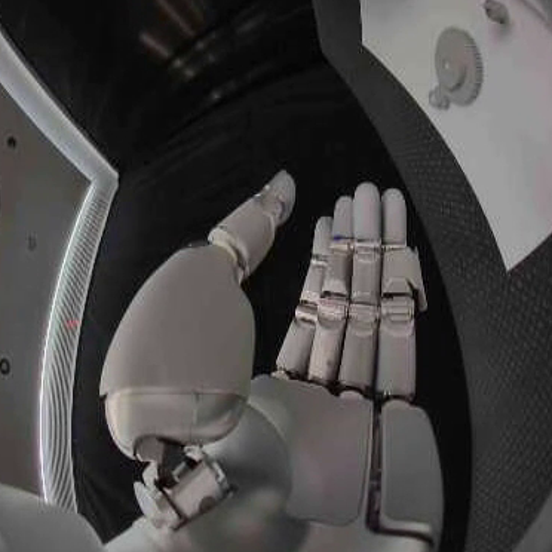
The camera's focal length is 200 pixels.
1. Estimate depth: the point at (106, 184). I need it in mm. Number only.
1259
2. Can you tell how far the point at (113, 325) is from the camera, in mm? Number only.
842
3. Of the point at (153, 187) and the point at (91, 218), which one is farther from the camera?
point at (91, 218)
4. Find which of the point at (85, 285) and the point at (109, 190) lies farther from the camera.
point at (109, 190)
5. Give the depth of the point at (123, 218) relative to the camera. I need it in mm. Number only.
1082
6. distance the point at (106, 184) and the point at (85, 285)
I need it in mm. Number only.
706
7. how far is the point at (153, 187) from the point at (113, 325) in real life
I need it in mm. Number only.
664
